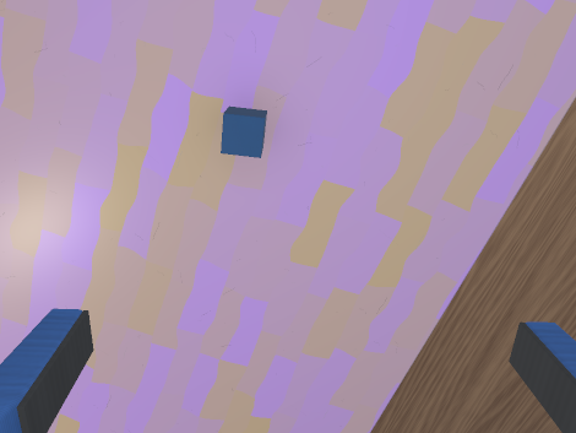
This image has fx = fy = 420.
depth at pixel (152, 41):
28.3 cm
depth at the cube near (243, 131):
28.1 cm
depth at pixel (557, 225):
117.6 cm
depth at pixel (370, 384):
40.6 cm
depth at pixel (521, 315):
129.6 cm
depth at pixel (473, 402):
143.6 cm
